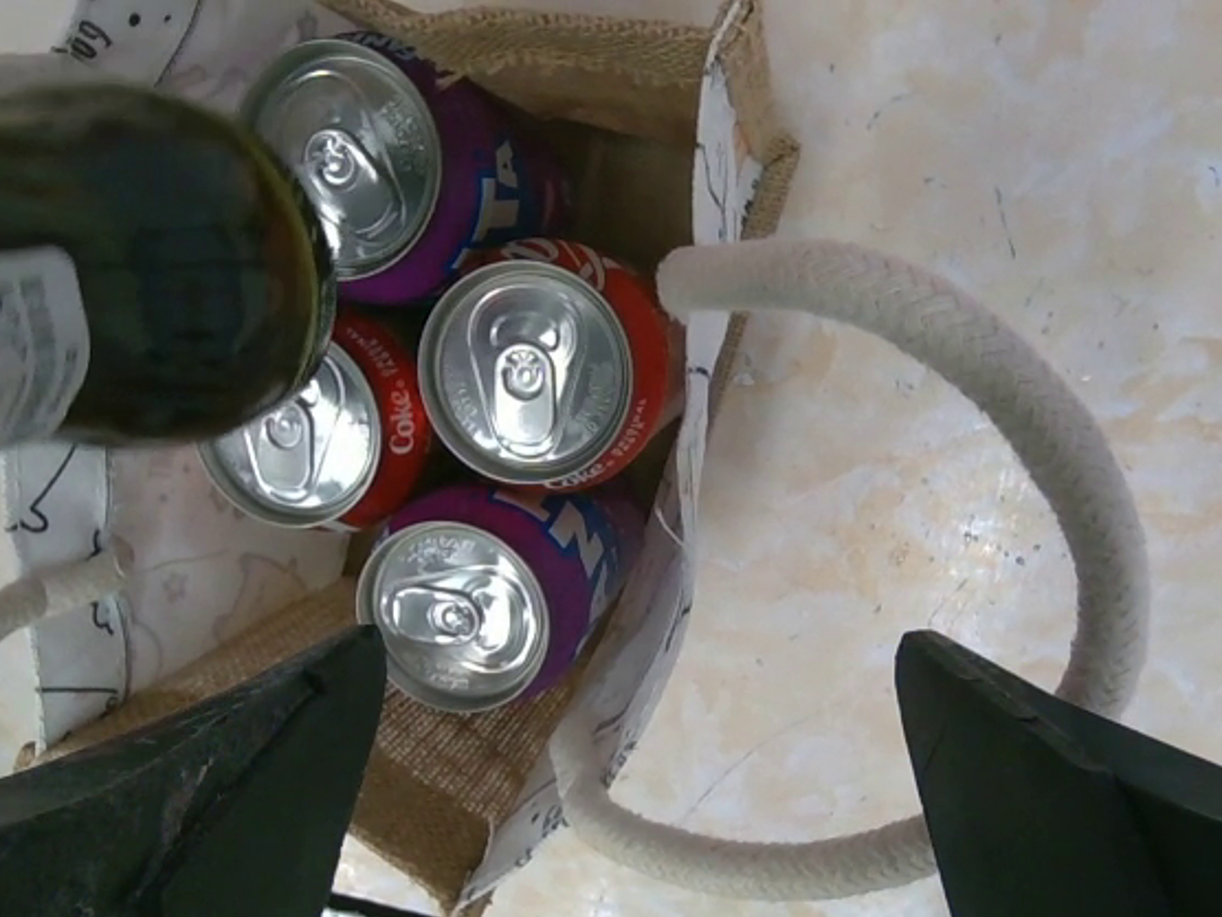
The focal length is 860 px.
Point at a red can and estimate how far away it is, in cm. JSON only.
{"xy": [548, 350], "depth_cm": 20.7}
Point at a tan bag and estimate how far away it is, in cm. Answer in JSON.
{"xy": [616, 86], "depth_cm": 20.0}
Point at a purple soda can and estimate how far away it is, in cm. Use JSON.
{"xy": [416, 170], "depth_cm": 20.2}
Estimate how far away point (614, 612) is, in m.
0.28
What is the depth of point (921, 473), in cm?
31.5
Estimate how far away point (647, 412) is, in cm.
21.4
